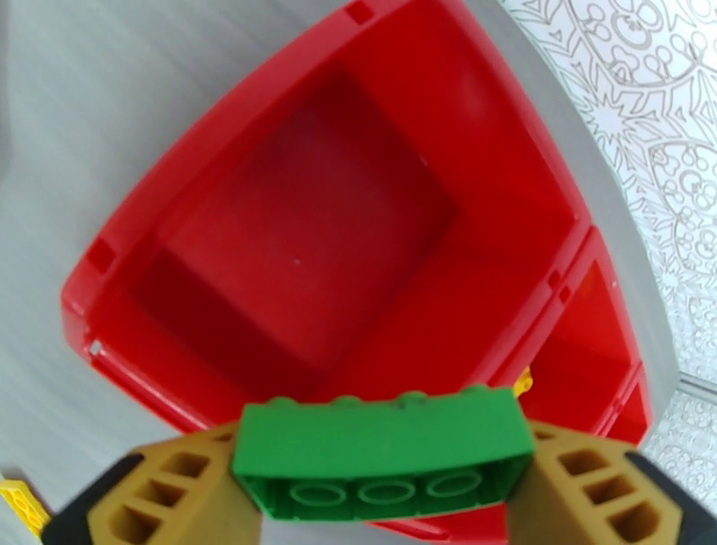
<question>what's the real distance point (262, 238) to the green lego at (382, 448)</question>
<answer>11.4 centimeters.</answer>
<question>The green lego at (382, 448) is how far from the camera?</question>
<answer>6.6 centimeters.</answer>
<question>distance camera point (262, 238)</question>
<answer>15.7 centimeters.</answer>
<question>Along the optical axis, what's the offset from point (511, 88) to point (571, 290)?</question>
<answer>2.5 centimeters.</answer>
